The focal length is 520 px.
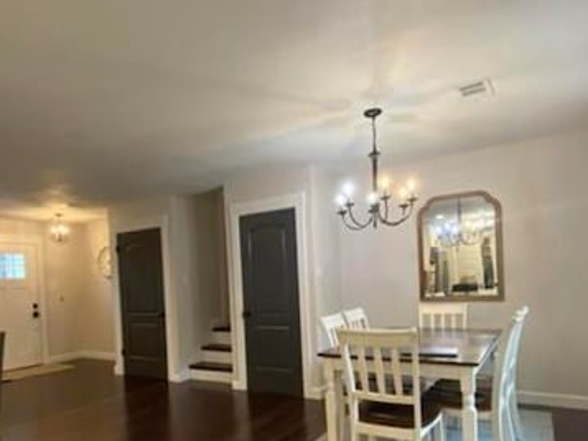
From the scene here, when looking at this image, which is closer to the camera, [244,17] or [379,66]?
[244,17]

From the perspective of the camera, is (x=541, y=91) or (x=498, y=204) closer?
(x=541, y=91)

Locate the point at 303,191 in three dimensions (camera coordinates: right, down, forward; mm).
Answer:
(86, -258, 5154)

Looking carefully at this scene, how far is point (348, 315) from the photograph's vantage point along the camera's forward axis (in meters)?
3.85

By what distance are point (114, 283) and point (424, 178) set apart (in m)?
4.23

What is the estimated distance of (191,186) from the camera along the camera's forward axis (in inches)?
234

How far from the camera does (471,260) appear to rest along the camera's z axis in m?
4.80

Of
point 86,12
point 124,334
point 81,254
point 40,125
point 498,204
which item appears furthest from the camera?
point 81,254

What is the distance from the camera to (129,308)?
22.0ft

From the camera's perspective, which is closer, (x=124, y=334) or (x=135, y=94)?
(x=135, y=94)

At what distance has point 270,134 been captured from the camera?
4103mm

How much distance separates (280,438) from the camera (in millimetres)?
3712

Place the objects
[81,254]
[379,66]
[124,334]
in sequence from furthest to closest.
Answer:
1. [81,254]
2. [124,334]
3. [379,66]

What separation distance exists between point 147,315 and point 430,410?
4498mm

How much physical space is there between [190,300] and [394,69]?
13.9 feet

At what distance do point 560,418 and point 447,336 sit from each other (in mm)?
1258

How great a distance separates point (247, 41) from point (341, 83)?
2.44ft

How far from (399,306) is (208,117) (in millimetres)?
2649

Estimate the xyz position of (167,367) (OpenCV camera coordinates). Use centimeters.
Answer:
(-158, 183, 622)

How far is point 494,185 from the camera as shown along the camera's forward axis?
477cm

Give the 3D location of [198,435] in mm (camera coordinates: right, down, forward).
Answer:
(-742, 1671, 3845)

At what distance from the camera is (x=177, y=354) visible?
20.1ft

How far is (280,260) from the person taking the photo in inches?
206
